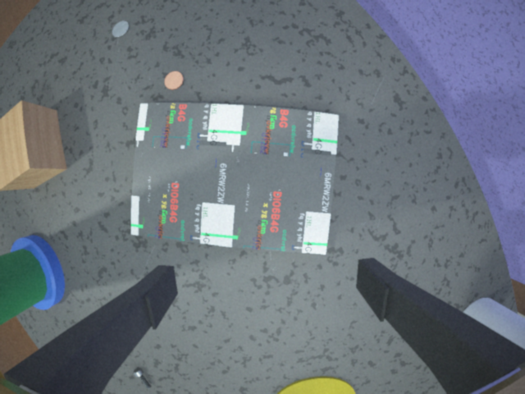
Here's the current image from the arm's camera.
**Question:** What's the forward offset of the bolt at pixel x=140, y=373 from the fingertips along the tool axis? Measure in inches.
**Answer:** 3.5 in

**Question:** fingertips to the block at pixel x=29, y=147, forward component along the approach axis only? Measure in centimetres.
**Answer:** 6.2 cm

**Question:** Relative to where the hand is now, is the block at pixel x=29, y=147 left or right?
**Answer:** Left

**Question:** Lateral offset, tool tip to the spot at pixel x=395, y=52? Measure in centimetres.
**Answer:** Right 13.0 cm

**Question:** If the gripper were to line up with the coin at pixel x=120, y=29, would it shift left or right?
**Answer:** Left

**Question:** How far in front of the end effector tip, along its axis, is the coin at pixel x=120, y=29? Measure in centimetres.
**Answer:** 11.7 cm

